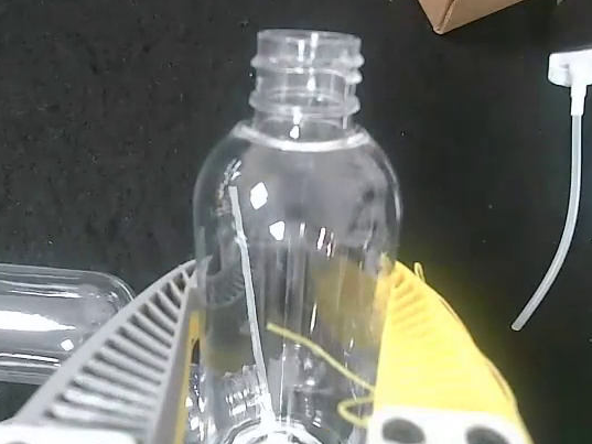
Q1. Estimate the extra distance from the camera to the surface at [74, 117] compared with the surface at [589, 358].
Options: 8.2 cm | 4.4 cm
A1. 4.4 cm

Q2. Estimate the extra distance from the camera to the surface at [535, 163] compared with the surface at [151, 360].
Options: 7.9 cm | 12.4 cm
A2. 12.4 cm

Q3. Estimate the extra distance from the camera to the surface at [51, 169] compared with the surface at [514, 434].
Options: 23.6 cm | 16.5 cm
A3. 16.5 cm

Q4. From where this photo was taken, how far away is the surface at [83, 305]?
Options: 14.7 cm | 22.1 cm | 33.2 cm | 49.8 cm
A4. 22.1 cm

